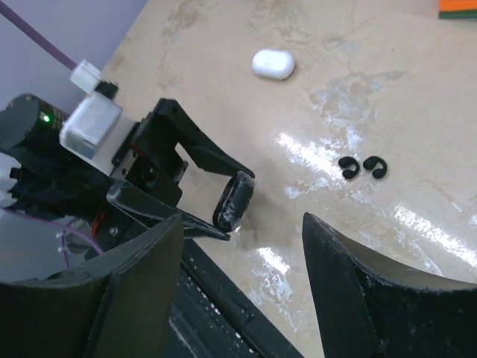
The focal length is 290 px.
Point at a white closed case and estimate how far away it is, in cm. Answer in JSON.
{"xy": [273, 64], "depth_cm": 41.4}
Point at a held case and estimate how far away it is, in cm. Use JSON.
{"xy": [233, 201], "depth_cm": 29.3}
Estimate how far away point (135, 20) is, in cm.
65.1
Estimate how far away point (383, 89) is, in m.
0.36
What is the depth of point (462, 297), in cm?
4.4
